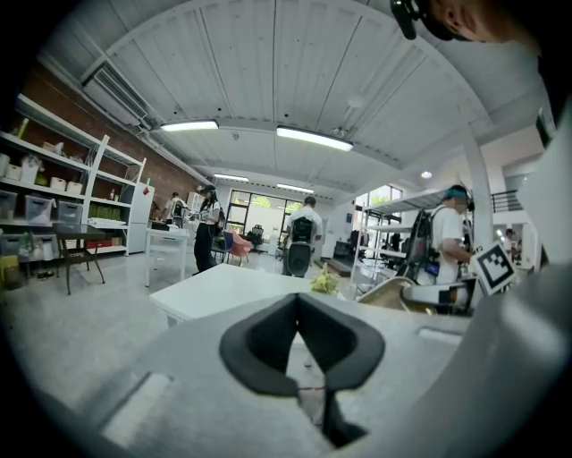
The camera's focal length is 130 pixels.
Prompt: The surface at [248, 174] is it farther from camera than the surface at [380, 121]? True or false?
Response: true

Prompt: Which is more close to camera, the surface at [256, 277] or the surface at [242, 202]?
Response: the surface at [256, 277]

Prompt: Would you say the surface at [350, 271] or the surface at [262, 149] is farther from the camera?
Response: the surface at [350, 271]

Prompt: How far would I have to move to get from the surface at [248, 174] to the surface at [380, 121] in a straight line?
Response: 13.8 ft

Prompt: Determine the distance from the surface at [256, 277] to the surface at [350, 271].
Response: 12.7 ft

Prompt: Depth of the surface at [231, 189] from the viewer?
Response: 16.3 ft

